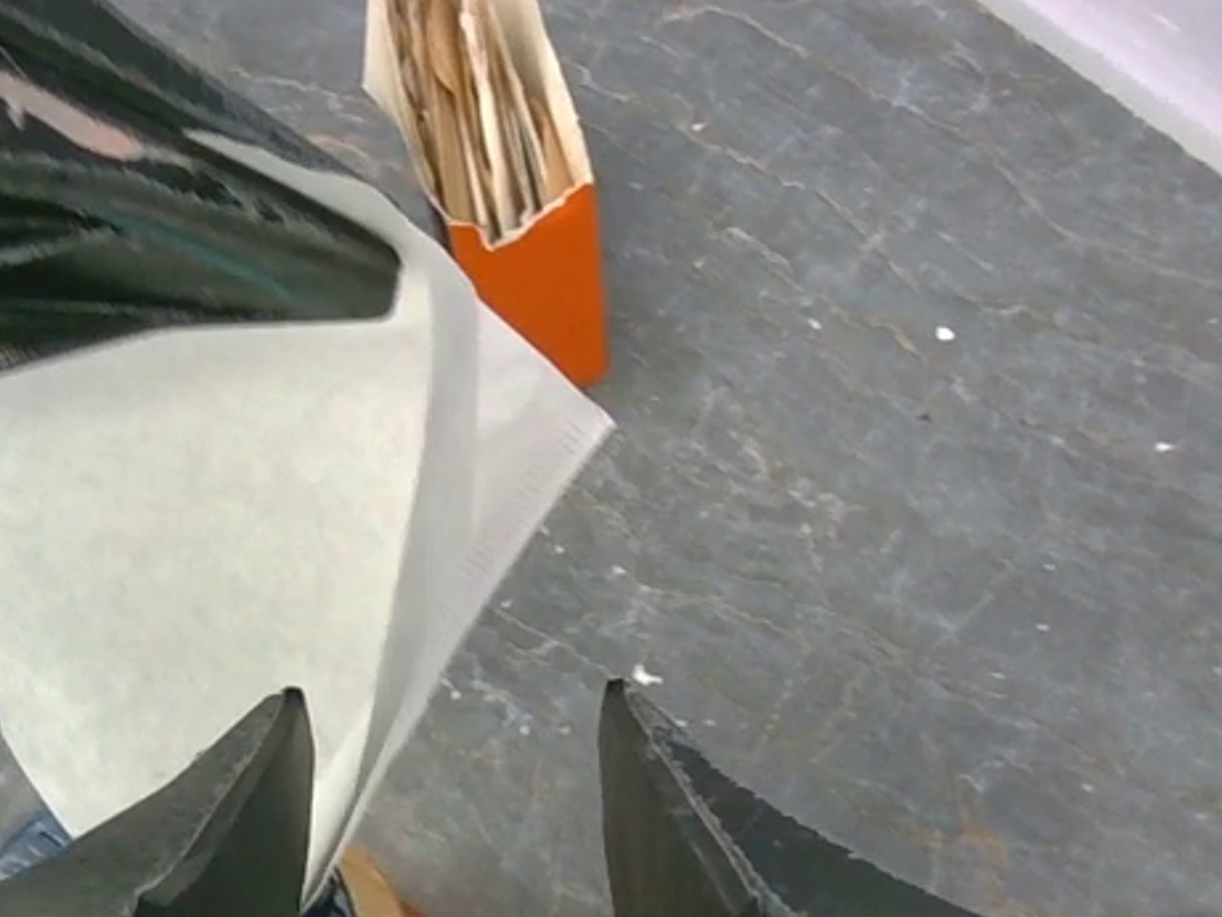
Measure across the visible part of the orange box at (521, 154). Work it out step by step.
Physical size ≈ 5.9 cm
Endpoints: (425, 187), (581, 134)
Size in the image = √((581 - 425)² + (187 - 134)²) = 165 px
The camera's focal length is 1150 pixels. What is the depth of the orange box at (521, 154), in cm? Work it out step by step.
Distance = focal length × physical size / size in the image = 1150 × 5.9 / 165 = 41.1 cm
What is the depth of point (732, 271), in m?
0.520
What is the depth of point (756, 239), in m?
0.524
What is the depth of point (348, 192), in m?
0.129
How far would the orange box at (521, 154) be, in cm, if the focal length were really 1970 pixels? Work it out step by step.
Distance = focal length × physical size / size in the image = 1970 × 5.9 / 165 = 70.4 cm
